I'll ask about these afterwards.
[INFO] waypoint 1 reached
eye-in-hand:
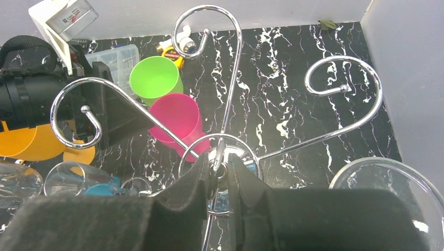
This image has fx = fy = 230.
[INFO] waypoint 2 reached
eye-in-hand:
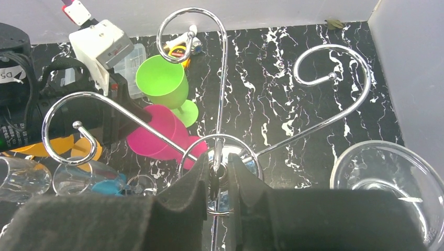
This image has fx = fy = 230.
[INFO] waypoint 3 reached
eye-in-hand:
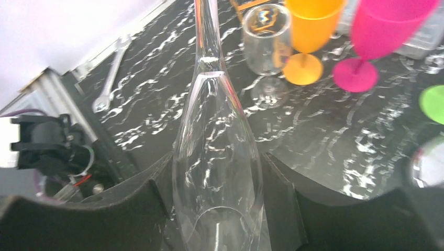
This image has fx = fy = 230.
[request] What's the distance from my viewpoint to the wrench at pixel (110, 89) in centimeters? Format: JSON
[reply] {"estimate_cm": 53.7}
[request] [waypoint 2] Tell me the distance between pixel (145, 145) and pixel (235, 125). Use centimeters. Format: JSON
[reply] {"estimate_cm": 22.2}
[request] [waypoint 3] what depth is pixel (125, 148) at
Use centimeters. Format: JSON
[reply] {"estimate_cm": 46.8}
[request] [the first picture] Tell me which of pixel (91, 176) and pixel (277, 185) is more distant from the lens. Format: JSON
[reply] {"estimate": "pixel (277, 185)"}
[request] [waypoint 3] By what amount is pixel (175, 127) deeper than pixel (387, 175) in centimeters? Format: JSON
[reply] {"estimate_cm": 11.3}
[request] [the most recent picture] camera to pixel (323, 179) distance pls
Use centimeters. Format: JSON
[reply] {"estimate_cm": 36.6}
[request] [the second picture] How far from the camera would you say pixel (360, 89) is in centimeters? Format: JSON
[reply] {"estimate_cm": 52.4}
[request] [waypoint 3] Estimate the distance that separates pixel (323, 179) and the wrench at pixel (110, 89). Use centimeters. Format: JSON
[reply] {"estimate_cm": 49.6}
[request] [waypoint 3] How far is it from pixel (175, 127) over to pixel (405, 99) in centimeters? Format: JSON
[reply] {"estimate_cm": 41.9}
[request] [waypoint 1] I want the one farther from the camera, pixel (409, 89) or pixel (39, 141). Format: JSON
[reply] {"estimate": "pixel (409, 89)"}
